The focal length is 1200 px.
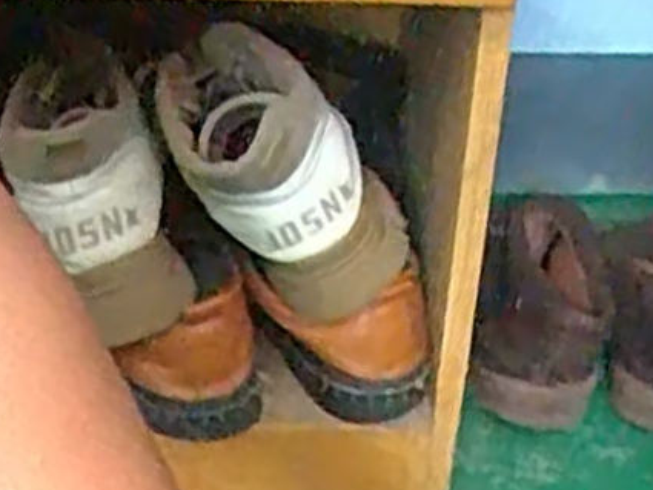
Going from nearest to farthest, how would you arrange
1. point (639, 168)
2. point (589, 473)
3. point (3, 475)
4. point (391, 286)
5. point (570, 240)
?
point (3, 475)
point (391, 286)
point (589, 473)
point (570, 240)
point (639, 168)

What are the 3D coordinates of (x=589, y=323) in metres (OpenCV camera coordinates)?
(0.173, 0.052, 0.805)

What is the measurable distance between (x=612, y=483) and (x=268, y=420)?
0.832 ft

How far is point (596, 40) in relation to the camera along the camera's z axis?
1053 millimetres

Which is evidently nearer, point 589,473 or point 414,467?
point 414,467

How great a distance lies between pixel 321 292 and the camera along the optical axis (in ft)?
2.232

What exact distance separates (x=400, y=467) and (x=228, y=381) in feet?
0.397

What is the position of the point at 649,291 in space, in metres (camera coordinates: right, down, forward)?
(0.240, 0.035, 0.912)

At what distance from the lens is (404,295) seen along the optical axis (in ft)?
2.199

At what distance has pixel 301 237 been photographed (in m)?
0.651

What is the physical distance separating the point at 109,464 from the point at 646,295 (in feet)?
2.208

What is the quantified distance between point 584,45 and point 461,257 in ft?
1.616

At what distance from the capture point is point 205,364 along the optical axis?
0.669m

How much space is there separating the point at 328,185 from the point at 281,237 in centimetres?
4.1

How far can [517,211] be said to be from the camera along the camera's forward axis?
99.8 cm

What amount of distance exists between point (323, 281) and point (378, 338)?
0.150 ft

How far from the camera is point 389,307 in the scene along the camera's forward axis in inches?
26.55

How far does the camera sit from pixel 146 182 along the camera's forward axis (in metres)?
0.648

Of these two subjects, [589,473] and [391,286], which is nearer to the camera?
[391,286]

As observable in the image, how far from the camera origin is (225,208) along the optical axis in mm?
648

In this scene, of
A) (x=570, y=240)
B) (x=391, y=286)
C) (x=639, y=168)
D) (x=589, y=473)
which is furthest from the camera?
(x=639, y=168)

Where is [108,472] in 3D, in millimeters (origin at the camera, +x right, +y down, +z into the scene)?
(-55, 58, 302)

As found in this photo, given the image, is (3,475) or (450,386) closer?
(3,475)
